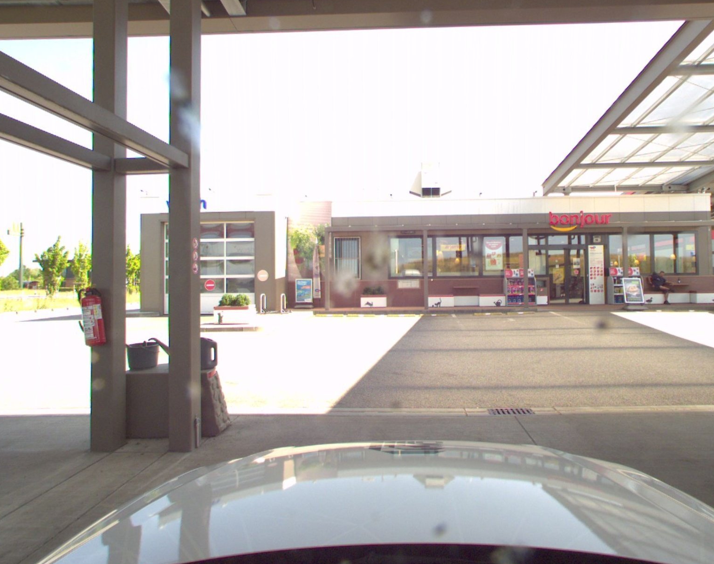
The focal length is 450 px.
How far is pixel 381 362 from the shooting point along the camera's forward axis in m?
7.91

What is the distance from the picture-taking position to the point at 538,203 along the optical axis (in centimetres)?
1759

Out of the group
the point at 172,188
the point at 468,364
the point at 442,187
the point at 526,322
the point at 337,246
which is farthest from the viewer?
the point at 442,187

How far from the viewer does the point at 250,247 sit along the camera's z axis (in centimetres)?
2110

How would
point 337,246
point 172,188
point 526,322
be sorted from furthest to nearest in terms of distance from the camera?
point 337,246 > point 526,322 > point 172,188

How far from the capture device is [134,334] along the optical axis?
12.4 m

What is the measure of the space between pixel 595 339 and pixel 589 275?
349 inches

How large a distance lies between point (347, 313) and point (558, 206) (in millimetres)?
9429

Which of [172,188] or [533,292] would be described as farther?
[533,292]

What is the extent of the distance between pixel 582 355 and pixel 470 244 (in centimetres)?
1745

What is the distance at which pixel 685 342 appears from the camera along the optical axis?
8765 millimetres

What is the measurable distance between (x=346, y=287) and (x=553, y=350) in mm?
11002

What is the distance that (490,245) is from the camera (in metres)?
18.1

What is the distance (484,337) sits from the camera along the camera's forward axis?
10.3m

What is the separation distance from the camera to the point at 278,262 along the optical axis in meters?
17.6

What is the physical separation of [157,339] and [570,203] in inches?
671

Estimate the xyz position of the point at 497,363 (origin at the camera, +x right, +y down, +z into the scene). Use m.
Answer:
(2.39, 1.35, 7.44)

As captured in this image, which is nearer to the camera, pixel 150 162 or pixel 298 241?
pixel 150 162

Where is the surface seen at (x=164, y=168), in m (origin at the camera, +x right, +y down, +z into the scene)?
(-1.69, -1.00, 4.18)

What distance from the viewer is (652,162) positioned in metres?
14.5

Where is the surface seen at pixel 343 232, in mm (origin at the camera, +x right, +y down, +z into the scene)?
(-468, -2010, 18623)

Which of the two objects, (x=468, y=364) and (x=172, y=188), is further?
(x=468, y=364)

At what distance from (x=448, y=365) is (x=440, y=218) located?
37.8 feet
